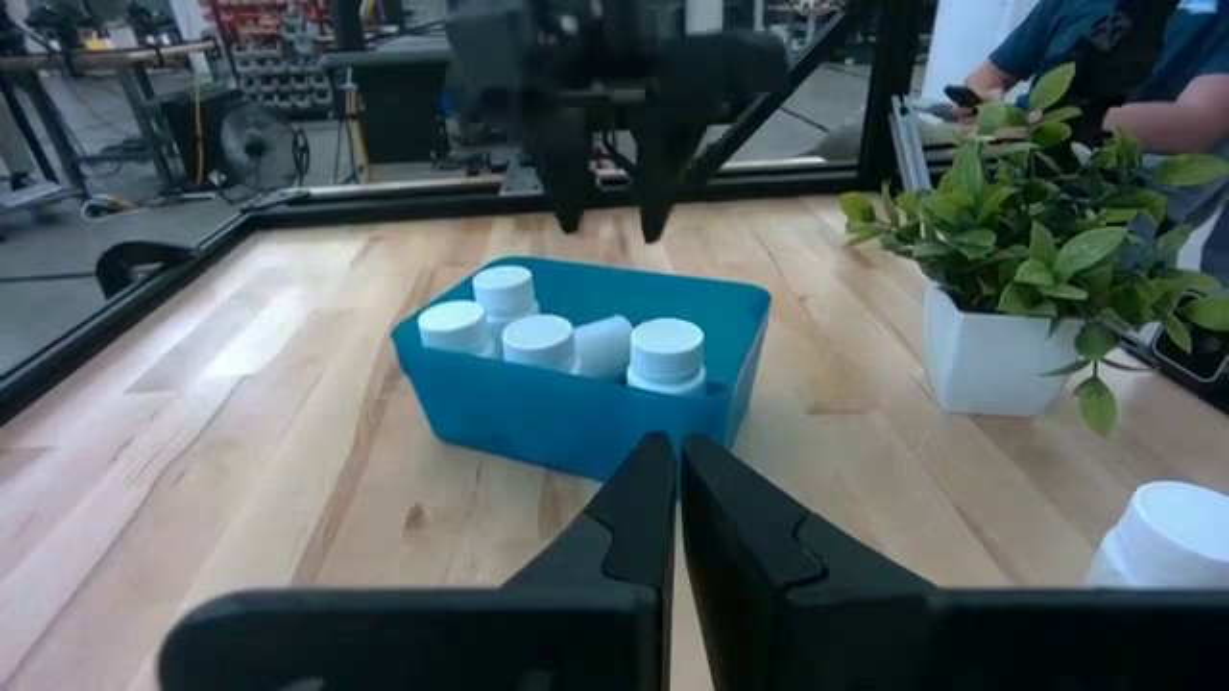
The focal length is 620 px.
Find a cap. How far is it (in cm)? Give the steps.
Position in the image: (667, 338)
Opposite edges: (632, 350), (701, 350)
Span in the image = 701 - 632 = 69 px
Physical span ≈ 3.4 cm
Distance from the camera = focal length · physical span / span in the image = 620 · 3.4 / 69 = 30.6 cm
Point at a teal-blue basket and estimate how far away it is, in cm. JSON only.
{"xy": [548, 419], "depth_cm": 33.1}
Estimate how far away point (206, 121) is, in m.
2.86
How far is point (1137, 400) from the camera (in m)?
0.38
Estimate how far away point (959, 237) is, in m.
0.32
